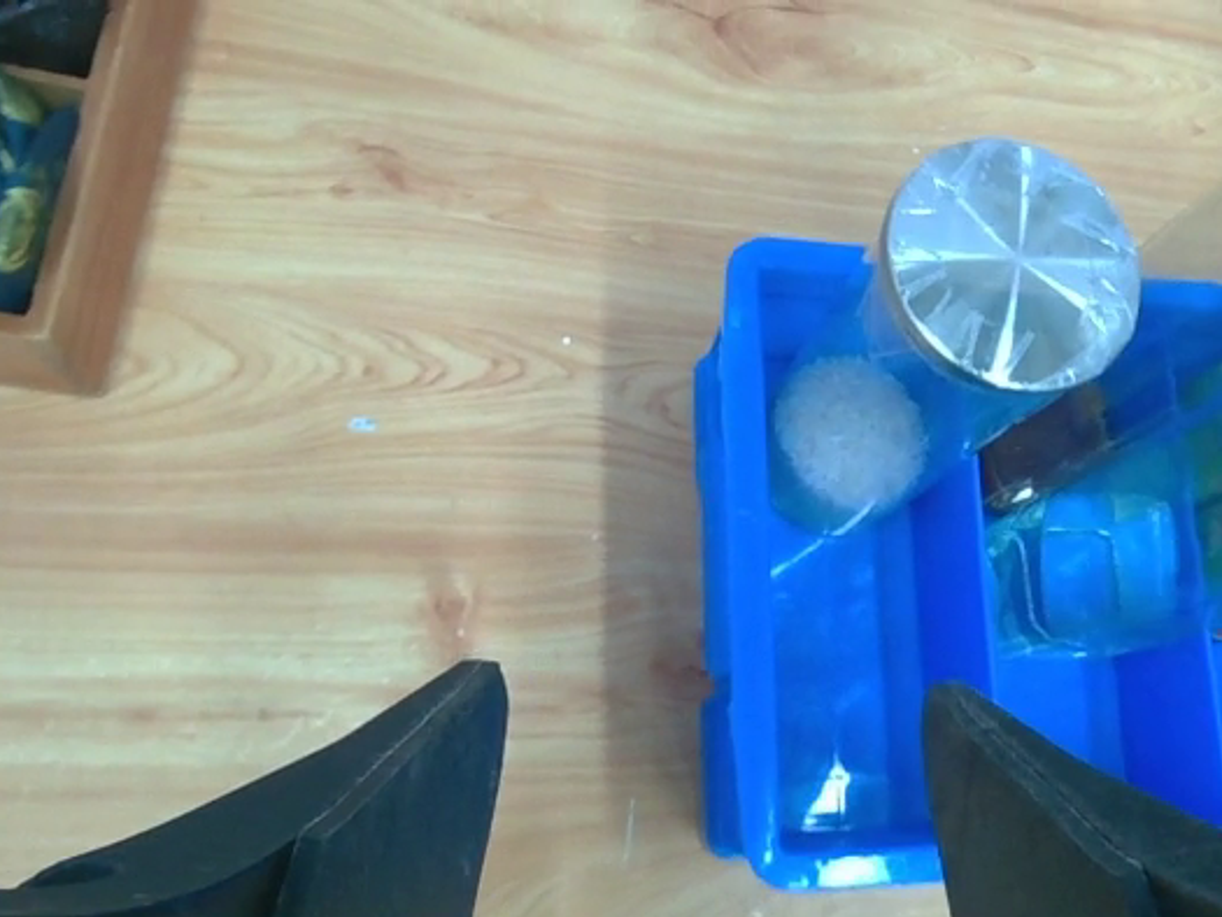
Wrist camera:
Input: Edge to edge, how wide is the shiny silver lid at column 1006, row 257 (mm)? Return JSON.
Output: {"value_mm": 67}
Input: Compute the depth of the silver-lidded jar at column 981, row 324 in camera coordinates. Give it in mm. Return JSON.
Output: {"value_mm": 242}
